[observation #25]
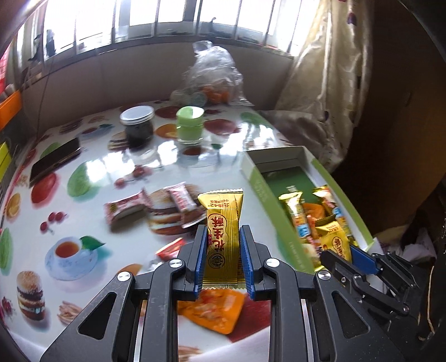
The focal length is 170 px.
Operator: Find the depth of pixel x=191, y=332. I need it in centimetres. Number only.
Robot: 13.3
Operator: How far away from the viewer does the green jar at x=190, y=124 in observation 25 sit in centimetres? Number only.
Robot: 30.3
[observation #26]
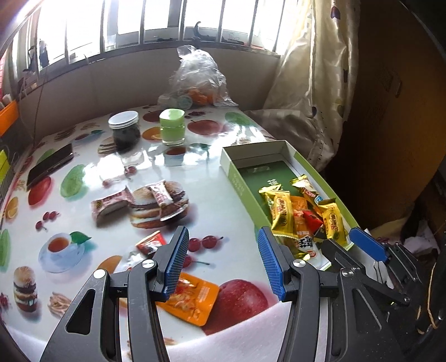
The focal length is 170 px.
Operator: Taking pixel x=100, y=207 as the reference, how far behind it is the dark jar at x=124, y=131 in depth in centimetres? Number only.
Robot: 10.4
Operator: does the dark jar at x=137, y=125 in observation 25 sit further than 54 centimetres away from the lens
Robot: No
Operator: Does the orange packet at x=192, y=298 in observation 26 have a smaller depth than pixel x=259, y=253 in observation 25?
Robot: No
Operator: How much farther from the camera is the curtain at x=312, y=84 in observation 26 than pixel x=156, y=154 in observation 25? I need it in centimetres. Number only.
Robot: 18.4
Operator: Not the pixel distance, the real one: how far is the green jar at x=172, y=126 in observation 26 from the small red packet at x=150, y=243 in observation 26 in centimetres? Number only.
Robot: 23.0
